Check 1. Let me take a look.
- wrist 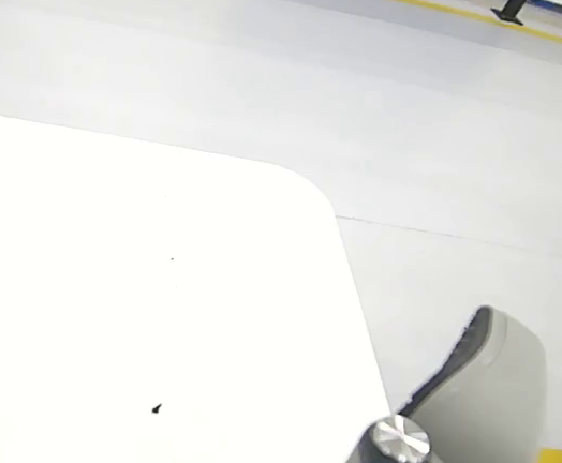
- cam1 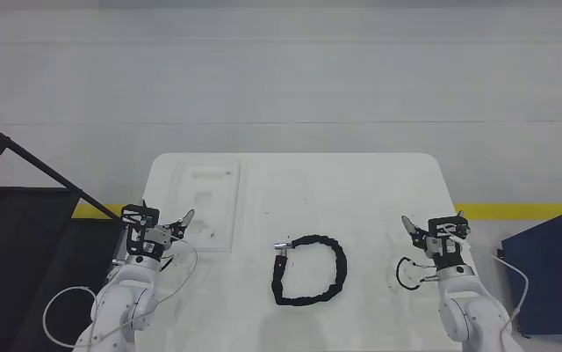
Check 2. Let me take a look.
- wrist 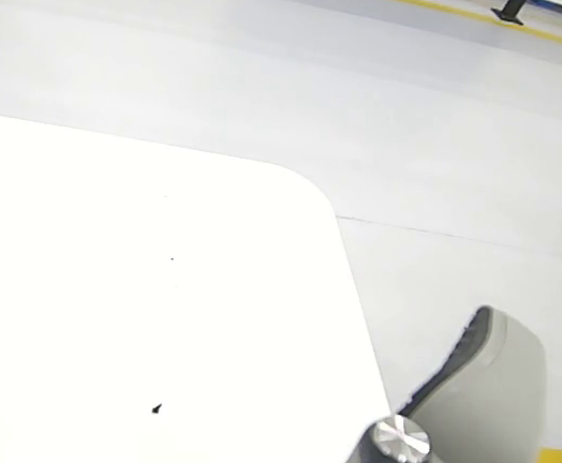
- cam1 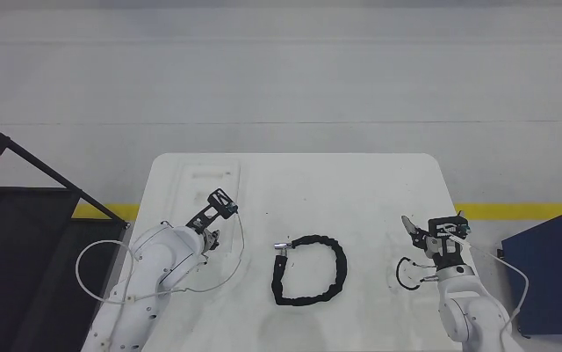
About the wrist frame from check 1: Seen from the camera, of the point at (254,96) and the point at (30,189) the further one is the point at (254,96).
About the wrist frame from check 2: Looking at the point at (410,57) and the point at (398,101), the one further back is the point at (410,57).
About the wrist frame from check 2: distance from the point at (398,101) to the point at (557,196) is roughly 61.8cm
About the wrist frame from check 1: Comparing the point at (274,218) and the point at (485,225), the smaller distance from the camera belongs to the point at (274,218).
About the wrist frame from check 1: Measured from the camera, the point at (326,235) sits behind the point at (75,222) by 8.2cm.
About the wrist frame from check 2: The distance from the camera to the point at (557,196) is 196.4cm.
